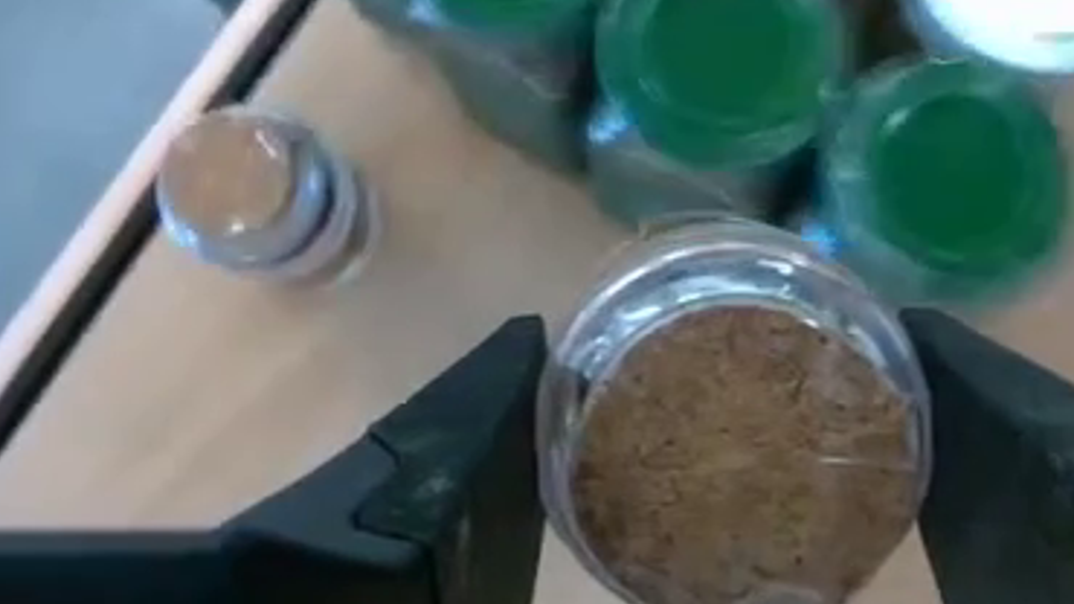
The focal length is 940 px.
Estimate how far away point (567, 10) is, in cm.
16.3
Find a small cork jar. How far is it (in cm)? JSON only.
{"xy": [251, 196], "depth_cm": 20.7}
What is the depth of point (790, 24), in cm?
15.8
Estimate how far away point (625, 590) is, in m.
0.086
